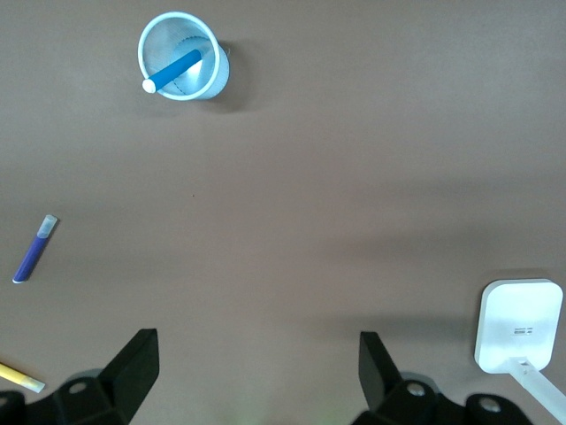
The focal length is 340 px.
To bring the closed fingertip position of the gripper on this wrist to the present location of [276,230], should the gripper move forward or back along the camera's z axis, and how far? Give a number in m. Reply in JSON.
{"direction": "forward", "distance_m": 0.366}

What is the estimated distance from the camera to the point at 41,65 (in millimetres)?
467

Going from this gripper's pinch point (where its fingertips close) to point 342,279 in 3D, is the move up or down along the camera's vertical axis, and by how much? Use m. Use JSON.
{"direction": "down", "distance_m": 0.045}

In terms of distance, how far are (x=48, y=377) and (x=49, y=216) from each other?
31.0 centimetres

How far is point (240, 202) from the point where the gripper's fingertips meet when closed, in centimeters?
36.6

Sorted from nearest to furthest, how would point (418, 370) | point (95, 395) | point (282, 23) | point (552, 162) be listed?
point (95, 395), point (282, 23), point (552, 162), point (418, 370)

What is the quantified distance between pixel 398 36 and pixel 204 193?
0.35m

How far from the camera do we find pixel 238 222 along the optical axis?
52.6 centimetres

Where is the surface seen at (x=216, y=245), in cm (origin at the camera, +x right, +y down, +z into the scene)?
(-10.8, 5.0, 53.7)

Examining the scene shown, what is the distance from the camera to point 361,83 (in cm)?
46.9

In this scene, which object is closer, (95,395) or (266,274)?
(95,395)

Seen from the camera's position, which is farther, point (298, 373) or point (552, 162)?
point (298, 373)

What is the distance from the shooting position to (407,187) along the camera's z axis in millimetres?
509

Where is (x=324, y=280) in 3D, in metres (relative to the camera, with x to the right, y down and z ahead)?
(0.063, 0.107, 0.552)

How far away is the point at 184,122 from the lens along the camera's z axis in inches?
19.17

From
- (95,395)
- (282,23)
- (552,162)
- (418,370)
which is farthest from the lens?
(418,370)

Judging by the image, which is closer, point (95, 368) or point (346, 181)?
point (346, 181)

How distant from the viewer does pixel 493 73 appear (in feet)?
1.52

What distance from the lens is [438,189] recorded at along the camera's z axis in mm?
509

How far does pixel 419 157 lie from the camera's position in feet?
1.63

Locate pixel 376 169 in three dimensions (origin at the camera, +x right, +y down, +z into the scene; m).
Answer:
(0.133, -0.065, 0.502)

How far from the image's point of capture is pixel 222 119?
0.48 m

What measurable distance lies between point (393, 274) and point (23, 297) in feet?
2.01

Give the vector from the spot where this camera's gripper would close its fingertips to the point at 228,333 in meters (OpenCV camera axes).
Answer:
(-0.085, 0.143, 0.417)

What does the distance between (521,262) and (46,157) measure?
2.454 ft

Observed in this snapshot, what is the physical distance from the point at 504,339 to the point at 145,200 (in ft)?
2.04

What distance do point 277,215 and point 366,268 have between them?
0.17m
